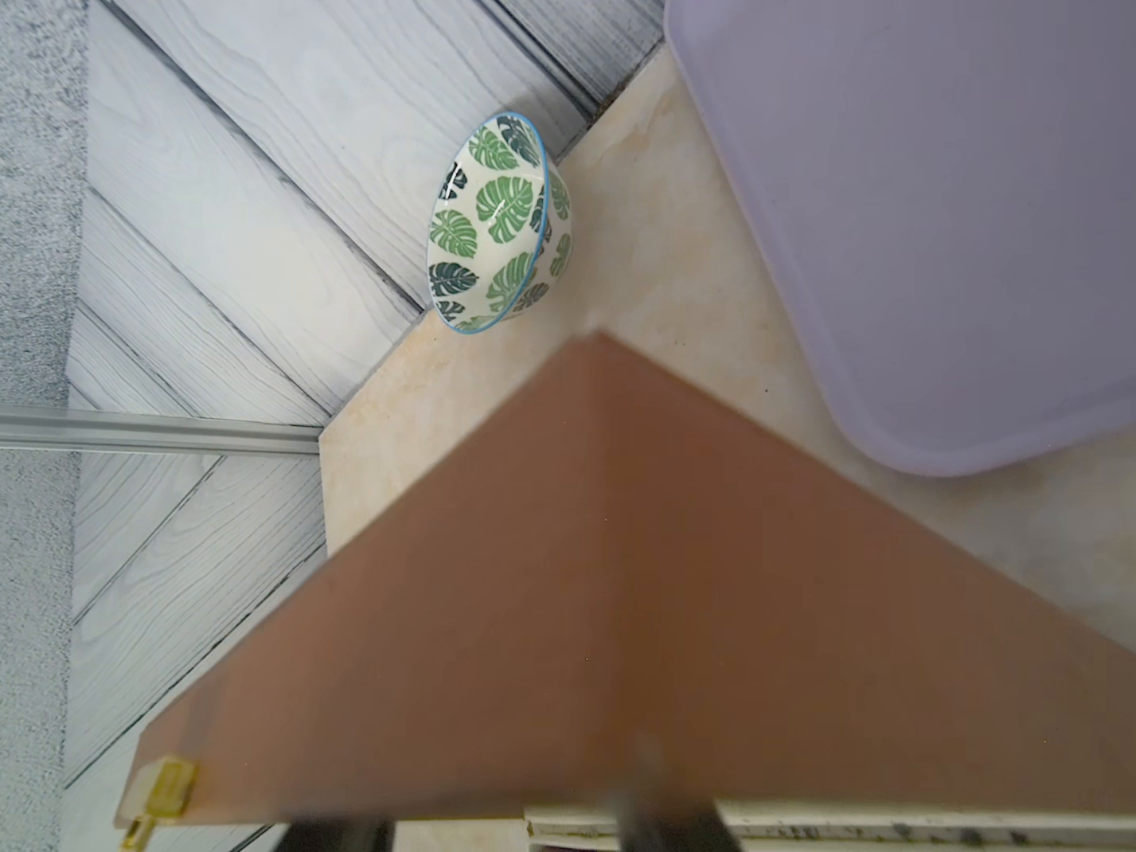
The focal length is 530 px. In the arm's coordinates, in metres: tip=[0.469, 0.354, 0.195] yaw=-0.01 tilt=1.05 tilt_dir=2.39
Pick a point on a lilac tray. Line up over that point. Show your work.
Lilac tray: pixel (982, 80)
Going straight down, the gripper lands at: (503, 711)
Offset right in the image ≈ 0.051 m
Offset up in the image ≈ 0.175 m
Image right, in the arm's axes = (cos(yaw), sin(yaw)) = (cos(-0.01), sin(-0.01)) = (1.000, -0.010)
Image up, in the arm's axes = (-sin(yaw), cos(yaw)) = (0.010, 1.000)
Move = offset right * image right + offset up * image up = 0.051 * (1.000, -0.010) + 0.175 * (0.010, 1.000) = (0.053, 0.174) m
Target = tip + move = (0.469, 0.354) + (0.053, 0.174) = (0.522, 0.528) m
Length of the move = sqrt(0.053^2 + 0.174^2) = 0.182 m
Lined up already (within 0.02 m)? 0.182 >= 0.02, so no
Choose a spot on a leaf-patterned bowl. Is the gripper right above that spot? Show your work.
Leaf-patterned bowl: pixel (500, 226)
Going straight down, the gripper lands at: (503, 711)
Offset right in the image ≈ -0.191 m
Offset up in the image ≈ 0.207 m
Image right, in the arm's axes = (cos(yaw), sin(yaw)) = (cos(-0.01), sin(-0.01)) = (1.000, -0.010)
Image up, in the arm's axes = (-sin(yaw), cos(yaw)) = (0.010, 1.000)
Move = offset right * image right + offset up * image up = -0.191 * (1.000, -0.010) + 0.207 * (0.010, 1.000) = (-0.189, 0.209) m
Target = tip + move = (0.469, 0.354) + (-0.189, 0.209) = (0.280, 0.563) m
Length of the move = sqrt((-0.189)^2 + 0.209^2) = 0.282 m
Lined up (within 0.02 m)? 0.282 >= 0.02, so no
